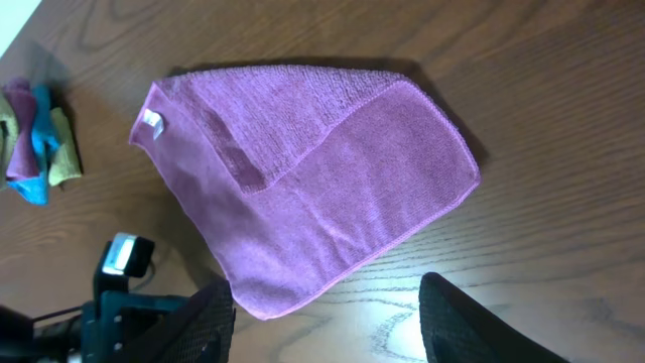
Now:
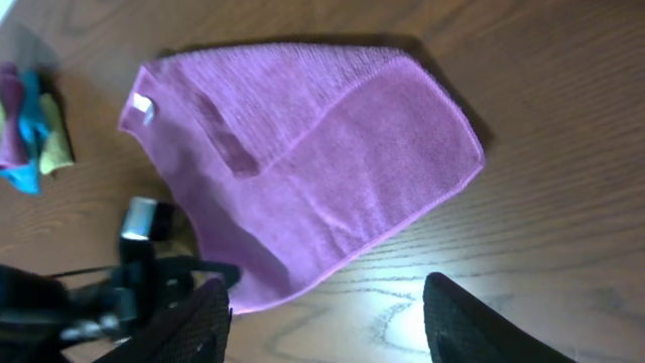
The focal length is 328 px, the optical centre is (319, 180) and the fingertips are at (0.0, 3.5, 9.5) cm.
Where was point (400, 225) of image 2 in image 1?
[401, 237]
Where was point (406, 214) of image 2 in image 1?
[407, 227]
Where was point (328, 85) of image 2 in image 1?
[332, 105]
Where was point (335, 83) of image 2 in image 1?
[339, 103]
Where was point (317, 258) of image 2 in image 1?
[321, 269]
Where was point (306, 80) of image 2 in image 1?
[312, 99]
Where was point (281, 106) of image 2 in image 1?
[288, 123]
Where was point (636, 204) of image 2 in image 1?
[624, 218]
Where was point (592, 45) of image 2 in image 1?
[579, 72]
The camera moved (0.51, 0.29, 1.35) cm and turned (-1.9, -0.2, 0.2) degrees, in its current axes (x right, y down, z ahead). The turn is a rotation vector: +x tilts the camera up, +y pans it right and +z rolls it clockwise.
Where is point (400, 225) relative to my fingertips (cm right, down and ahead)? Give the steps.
In image 1: (401, 237)
Lens distortion: small
Without the rotation = (401, 237) rotated by (1.9, 0.2, -0.2) degrees = (402, 226)
Disparity in x = 402 - 400 = 2 px, too small to triangulate
Estimated depth ≈ 25.9 cm
Right of the camera = (x - centre x) × depth / focal length = (400 - 319) × 25.9 / 328 = 6.4 cm
Down from the camera = (y - centre y) × depth / focal length = (225 - 180) × 25.9 / 328 = 3.6 cm
From the fingertips = (right, down, depth) - fingertips = (6.4, 3.6, 25.9) - (0.0, 3.5, 9.5) = (6.4, 0.1, 16.4) cm
Would closing now pinch that exact spot? no
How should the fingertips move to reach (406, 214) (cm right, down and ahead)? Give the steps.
In image 1: (407, 227)
Lens distortion: small
Without the rotation = (407, 227) rotated by (1.9, 0.2, -0.2) degrees = (408, 216)
Disparity in x = 408 - 406 = 2 px, too small to triangulate
Estimated depth ≈ 25.5 cm
Right of the camera = (x - centre x) × depth / focal length = (406 - 319) × 25.5 / 328 = 6.8 cm
Down from the camera = (y - centre y) × depth / focal length = (214 - 180) × 25.5 / 328 = 2.6 cm
From the fingertips = (right, down, depth) - fingertips = (6.8, 2.6, 25.5) - (0.0, 3.5, 9.5) = (6.8, -0.9, 16.0) cm
Would closing now pinch that exact spot? no
